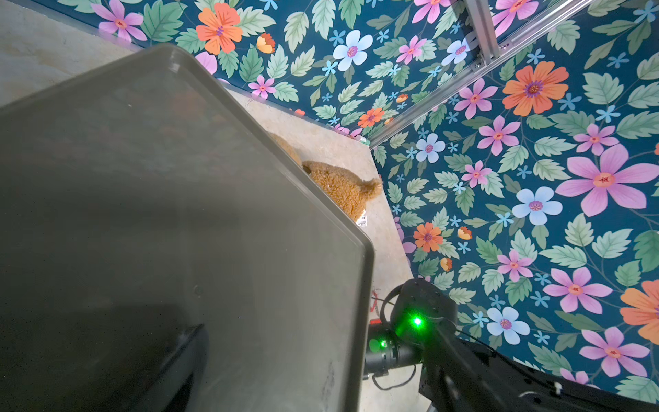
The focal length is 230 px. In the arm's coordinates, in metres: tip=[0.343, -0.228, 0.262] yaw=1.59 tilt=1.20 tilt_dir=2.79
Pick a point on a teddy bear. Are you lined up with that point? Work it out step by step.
Teddy bear: pixel (348, 191)
Spot straight below the gripper: (267, 344)
Error right in the image: about 0.165 m
Error up in the image: about 0.217 m
Image right, in the arm's axes = (cos(yaw), sin(yaw)) = (cos(1.59), sin(1.59)) = (-0.019, 1.000)
Image up, in the arm's axes = (-sin(yaw), cos(yaw)) = (-1.000, -0.019)
Move = error right * image right + error up * image up = 0.165 * (-0.019, 1.000) + 0.217 * (-1.000, -0.019) = (-0.220, 0.161) m
Goal = tip + move = (0.343, -0.228) + (-0.220, 0.161) = (0.123, -0.067) m
Distance to move = sqrt((-0.220)^2 + 0.161^2) = 0.273 m
Lined up (within 0.02 m)? 0.273 >= 0.02, so no
